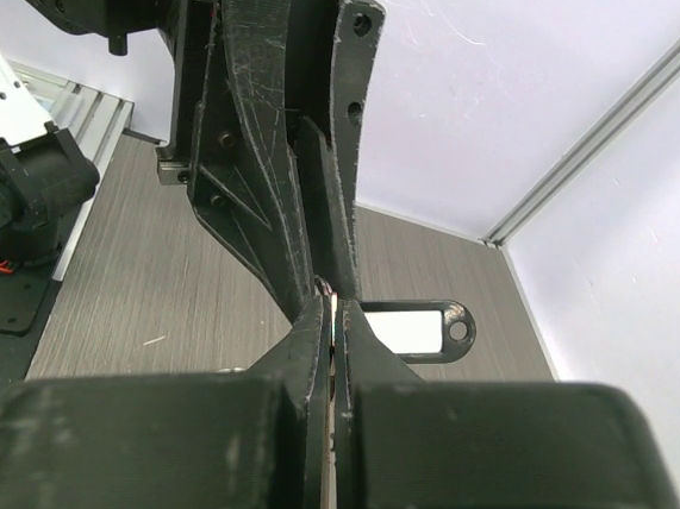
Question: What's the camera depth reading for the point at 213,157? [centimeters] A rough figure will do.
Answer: 19

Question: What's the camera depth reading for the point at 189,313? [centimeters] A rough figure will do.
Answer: 53

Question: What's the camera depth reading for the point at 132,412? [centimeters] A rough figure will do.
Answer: 3

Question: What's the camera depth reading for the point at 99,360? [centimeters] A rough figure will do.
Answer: 45

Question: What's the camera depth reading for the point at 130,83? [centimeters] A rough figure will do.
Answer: 69

